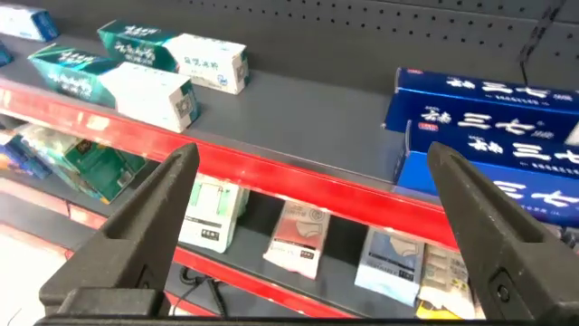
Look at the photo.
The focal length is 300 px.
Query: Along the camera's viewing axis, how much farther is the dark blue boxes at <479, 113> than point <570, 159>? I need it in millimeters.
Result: 56
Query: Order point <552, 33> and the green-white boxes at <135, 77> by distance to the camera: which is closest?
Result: green-white boxes at <135, 77>
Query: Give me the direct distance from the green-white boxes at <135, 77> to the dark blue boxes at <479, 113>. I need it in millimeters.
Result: 332
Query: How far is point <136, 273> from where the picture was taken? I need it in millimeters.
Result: 80
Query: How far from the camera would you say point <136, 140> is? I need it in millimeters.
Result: 340
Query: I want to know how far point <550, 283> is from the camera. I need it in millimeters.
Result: 71
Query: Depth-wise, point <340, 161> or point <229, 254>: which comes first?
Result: point <340, 161>
